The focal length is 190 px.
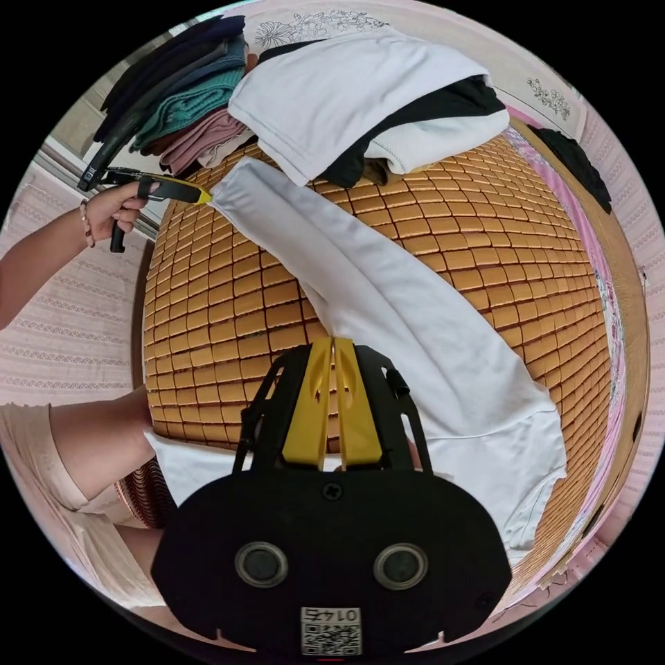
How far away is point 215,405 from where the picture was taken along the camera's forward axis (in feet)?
0.636

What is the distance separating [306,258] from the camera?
196 mm

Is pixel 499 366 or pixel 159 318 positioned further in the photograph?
pixel 159 318

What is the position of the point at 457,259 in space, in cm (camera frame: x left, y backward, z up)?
(-13.8, -17.9, 8.9)

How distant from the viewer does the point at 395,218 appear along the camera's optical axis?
0.192 m

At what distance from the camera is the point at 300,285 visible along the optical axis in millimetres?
195

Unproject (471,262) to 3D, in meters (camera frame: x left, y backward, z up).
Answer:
(-0.156, -0.177, 0.086)

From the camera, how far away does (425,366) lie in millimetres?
173

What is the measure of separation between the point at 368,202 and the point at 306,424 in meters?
0.242

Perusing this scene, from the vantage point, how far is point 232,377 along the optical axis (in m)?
0.195

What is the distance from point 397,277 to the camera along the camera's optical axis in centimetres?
18.4

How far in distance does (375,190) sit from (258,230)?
155 mm

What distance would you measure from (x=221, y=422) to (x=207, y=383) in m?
0.049

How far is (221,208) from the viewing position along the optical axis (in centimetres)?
22.5

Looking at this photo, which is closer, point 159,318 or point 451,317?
point 451,317

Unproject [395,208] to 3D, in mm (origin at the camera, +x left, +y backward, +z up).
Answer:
(-75, -194, 156)

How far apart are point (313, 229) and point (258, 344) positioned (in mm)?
141

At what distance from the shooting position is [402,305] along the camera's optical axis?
182mm

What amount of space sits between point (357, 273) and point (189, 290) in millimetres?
220

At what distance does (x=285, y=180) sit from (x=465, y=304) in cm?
28.0
